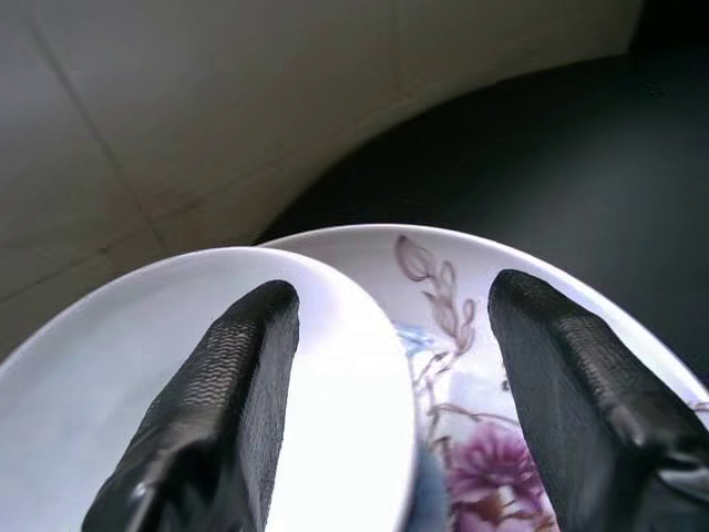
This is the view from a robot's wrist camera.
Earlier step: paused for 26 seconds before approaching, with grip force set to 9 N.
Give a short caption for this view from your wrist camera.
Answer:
Gripper over two overlapping dishes
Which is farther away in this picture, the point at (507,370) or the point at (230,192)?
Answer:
the point at (230,192)
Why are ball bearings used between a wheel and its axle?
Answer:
They reduce friction by letting the parts roll past each other instead of sliding.
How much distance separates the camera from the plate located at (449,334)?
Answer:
0.165 m
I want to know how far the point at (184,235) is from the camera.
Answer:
0.280 m
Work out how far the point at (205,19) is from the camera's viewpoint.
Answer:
0.224 m
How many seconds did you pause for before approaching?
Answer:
I paused for 26 seconds before approaching.
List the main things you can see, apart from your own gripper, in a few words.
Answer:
plain white dish, floral plate, black round surface, pale tiles
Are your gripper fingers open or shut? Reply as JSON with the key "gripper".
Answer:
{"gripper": "open"}
